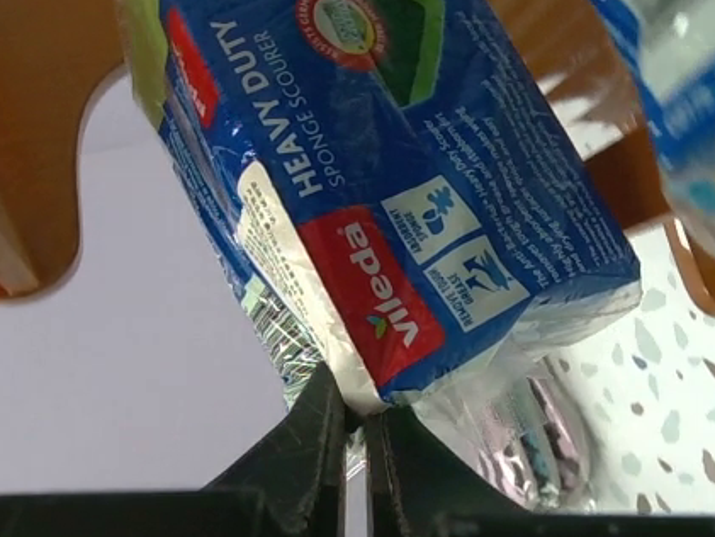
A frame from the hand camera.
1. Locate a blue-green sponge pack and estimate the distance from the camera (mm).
(384,172), 122mm
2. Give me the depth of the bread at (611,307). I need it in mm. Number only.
can't see any bread
